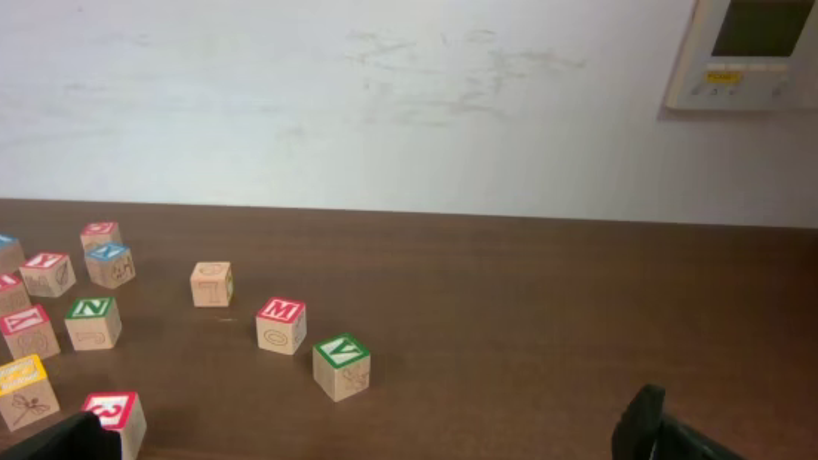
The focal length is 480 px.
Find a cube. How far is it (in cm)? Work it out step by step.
Location: (21, 388)
Endpoints: (11, 363), (33, 420)
Apparent size = sqrt((33 - 11)^2 + (420 - 363)^2) = 61 px
Physical size ≈ 4.0 cm
Distance from the camera = focal length * physical size / apparent size = 480 * 4.0 / 61 = 31.5 cm
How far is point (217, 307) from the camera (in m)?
0.433
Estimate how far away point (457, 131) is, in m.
0.578
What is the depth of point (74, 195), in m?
0.647
